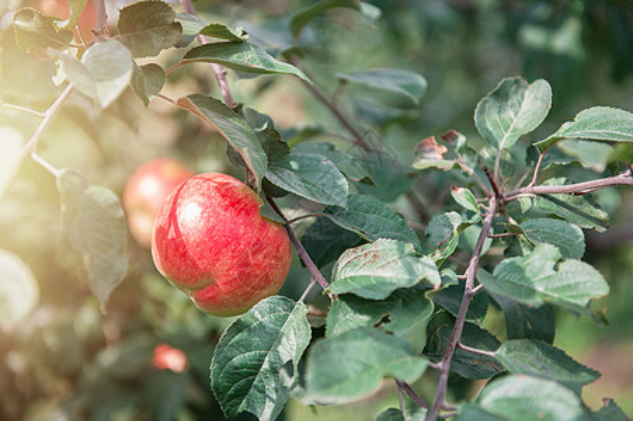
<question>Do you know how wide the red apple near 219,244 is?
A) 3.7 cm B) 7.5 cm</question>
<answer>B)</answer>
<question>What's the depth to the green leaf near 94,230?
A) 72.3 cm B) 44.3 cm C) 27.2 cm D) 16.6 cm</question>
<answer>B)</answer>
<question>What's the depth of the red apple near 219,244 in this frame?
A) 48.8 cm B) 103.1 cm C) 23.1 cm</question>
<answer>A)</answer>
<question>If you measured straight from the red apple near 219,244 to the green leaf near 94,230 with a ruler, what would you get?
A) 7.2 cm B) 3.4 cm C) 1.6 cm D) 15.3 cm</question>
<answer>A)</answer>
